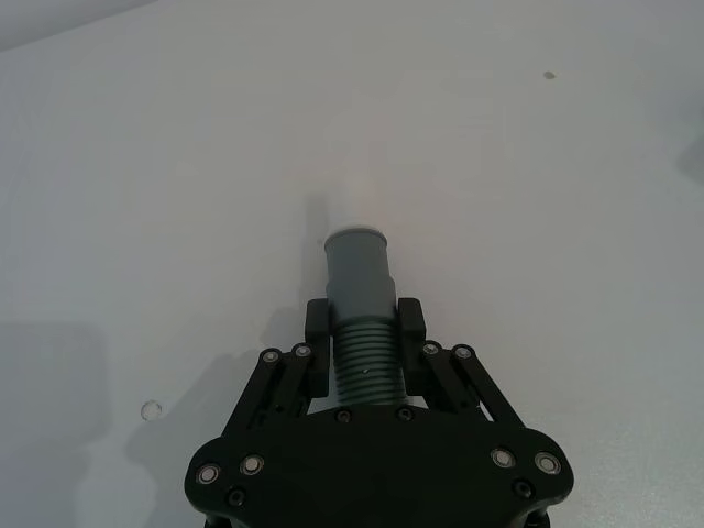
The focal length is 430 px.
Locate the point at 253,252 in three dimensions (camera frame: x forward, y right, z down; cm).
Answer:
(21.4, -4.8, -0.7)

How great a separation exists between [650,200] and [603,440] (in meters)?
0.124

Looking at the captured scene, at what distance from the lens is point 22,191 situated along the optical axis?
9.03 inches

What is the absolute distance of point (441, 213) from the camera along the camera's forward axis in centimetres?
20.2

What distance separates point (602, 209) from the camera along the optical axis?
0.209 m

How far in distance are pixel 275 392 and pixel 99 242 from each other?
0.136 metres

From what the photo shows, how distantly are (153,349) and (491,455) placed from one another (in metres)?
0.154

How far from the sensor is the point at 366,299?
0.535 ft

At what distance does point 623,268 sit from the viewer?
196 mm

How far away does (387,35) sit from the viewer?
0.843 ft

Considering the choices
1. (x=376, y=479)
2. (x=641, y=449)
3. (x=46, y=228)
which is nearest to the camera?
(x=376, y=479)

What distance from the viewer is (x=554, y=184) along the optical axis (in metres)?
0.213

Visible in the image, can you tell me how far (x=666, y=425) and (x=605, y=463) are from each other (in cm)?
3.1

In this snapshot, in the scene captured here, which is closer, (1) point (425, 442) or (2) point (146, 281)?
(1) point (425, 442)

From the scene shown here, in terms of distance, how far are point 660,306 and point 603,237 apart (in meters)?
0.038

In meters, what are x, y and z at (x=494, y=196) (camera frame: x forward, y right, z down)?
(0.207, 0.069, -0.033)

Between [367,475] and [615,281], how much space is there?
0.156 meters

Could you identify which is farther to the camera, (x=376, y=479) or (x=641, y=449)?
(x=641, y=449)

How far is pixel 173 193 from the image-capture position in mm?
229

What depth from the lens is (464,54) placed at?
0.244 meters

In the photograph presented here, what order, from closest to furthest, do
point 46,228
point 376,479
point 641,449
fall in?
point 376,479
point 641,449
point 46,228

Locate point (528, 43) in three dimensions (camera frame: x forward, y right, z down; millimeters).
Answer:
(255, 105, -132)

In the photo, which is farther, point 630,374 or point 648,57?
point 648,57
